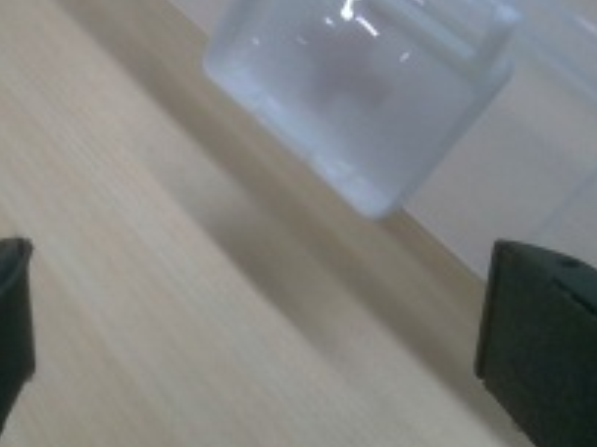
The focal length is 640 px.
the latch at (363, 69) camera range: 164 millimeters
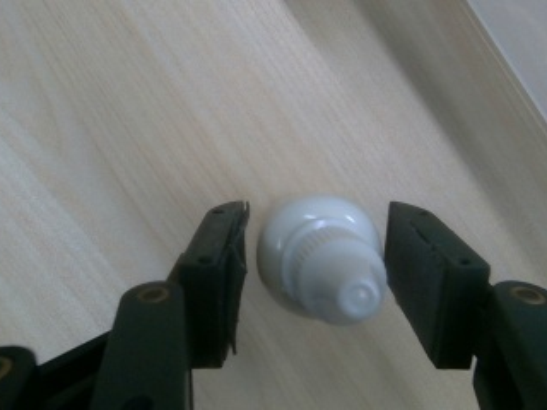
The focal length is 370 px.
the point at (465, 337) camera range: 73 millimeters
